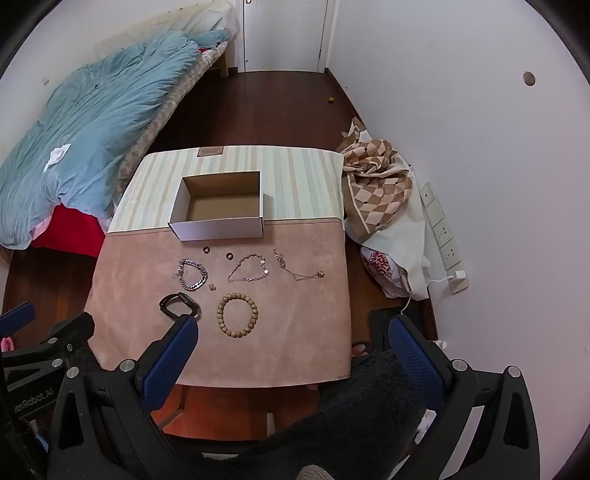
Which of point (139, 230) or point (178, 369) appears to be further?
point (139, 230)

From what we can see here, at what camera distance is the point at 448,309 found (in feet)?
2.22

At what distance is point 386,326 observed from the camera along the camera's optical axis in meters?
0.80

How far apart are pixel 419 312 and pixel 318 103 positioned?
65.25 inches

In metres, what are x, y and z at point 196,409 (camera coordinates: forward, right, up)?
(0.629, -0.355, -0.580)

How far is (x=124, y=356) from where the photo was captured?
1.039ft

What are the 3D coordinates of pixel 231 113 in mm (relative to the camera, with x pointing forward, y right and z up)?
(1411, -457, 1012)

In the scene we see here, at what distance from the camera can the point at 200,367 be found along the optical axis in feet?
1.09

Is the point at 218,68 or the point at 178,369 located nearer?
the point at 178,369

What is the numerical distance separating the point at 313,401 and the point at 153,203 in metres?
0.81

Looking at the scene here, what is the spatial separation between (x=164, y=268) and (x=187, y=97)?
196.3 centimetres

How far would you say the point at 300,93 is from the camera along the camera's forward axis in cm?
161.9

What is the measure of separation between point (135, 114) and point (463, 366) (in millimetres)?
915

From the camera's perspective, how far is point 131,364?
6.2cm

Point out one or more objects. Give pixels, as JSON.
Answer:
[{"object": "black band", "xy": [180, 305]}]

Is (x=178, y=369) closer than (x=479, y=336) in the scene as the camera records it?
Yes

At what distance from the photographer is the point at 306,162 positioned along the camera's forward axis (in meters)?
0.56

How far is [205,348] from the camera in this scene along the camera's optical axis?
1.147 ft
